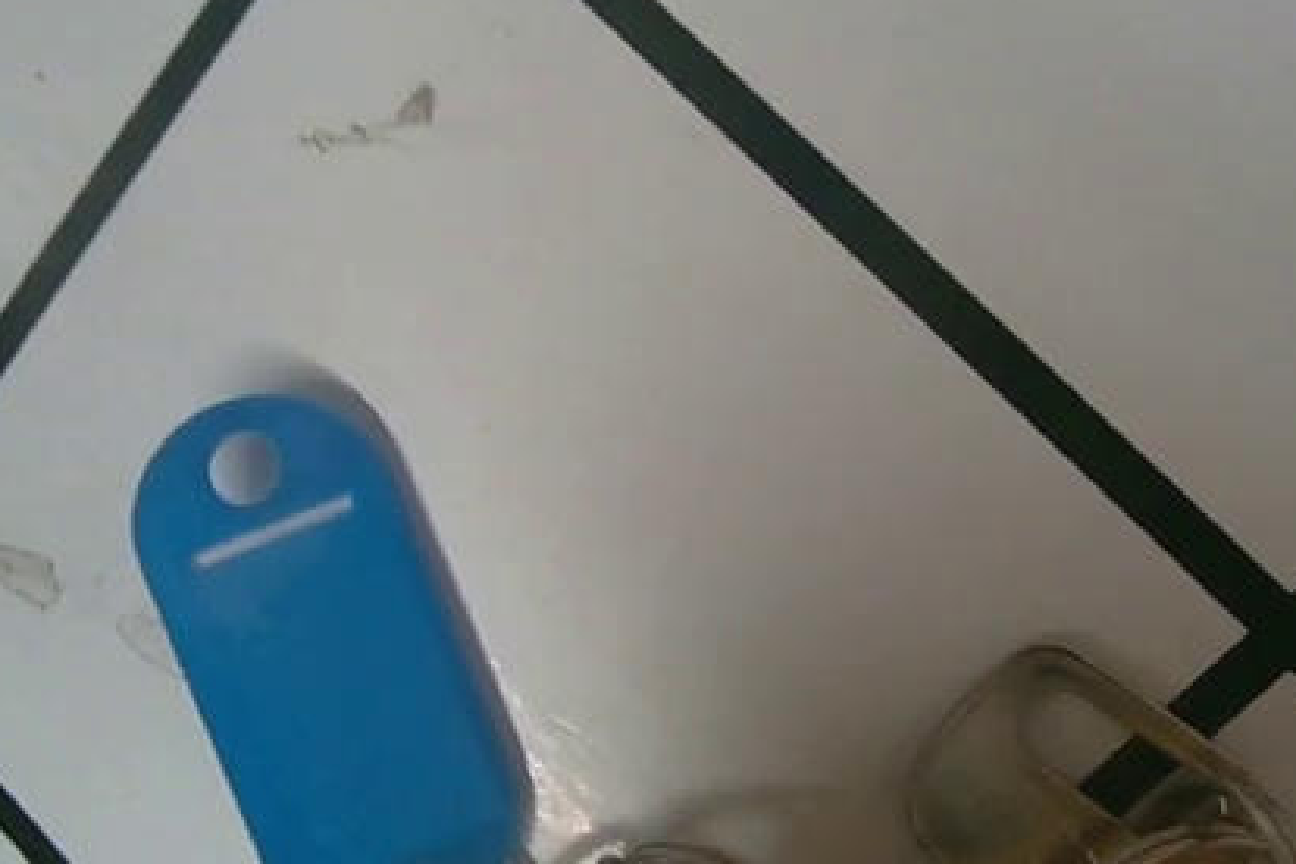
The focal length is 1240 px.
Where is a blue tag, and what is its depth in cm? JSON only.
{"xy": [292, 568], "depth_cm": 10.8}
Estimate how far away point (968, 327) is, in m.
0.09
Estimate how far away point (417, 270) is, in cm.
10.6
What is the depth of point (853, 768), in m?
0.10
